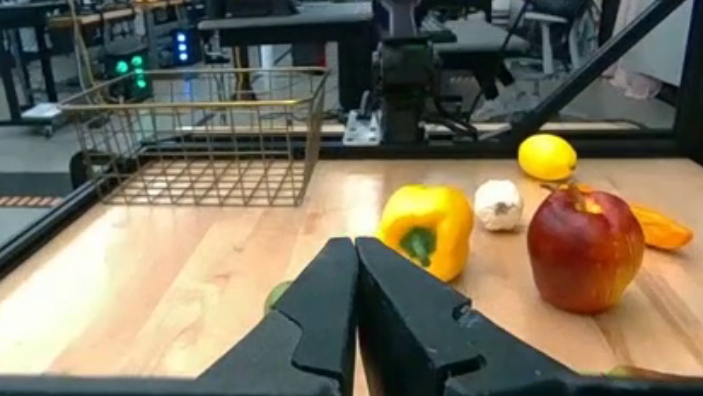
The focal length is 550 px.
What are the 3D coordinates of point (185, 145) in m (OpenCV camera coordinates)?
(-0.224, -0.070, 0.727)

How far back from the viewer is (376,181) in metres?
0.683

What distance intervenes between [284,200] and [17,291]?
28.4 centimetres

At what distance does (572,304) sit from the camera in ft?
1.338

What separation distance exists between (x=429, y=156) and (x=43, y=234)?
1.566 ft

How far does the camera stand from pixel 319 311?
7.5 cm

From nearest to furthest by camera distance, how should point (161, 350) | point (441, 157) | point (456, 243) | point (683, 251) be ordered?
point (161, 350)
point (456, 243)
point (683, 251)
point (441, 157)

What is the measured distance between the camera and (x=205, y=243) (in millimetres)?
534

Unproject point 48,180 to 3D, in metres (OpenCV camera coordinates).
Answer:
(-1.873, -0.109, 3.260)

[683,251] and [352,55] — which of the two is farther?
[352,55]

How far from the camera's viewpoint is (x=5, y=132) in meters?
4.322

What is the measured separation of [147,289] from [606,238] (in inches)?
13.84

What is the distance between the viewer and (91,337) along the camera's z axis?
0.393 m

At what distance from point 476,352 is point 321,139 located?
75.3 cm

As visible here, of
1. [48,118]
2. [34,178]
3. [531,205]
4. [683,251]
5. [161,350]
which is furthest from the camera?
[48,118]

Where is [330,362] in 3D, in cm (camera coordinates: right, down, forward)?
(-0.3, 1.8, 6.3)

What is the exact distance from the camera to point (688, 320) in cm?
40.9

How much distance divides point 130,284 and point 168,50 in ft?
16.802

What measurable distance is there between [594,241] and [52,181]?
3474 millimetres

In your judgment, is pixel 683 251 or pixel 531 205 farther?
pixel 531 205

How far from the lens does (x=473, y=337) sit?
68 mm

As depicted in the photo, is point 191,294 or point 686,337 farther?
point 191,294

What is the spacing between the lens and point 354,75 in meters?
1.284
